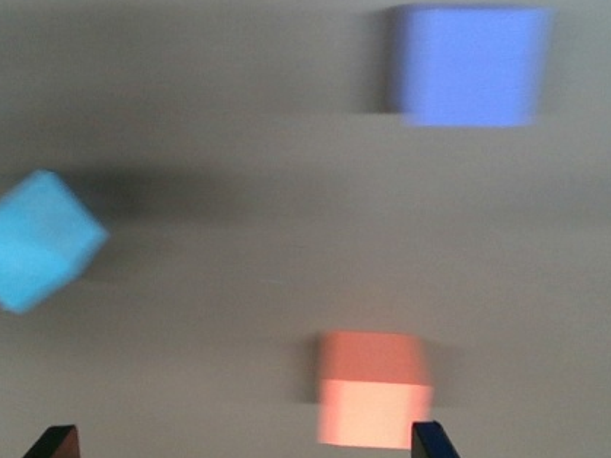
Q: which way does the orange block at 375,390 need to move to get to the small sky-blue matte foam cube at 35,239? left or right?
a: left
b: right
A: a
Q: Picture-wise, does getting the small sky-blue matte foam cube at 35,239 to the orange block at 375,390 require moving it down or up?
a: up
b: down
A: b
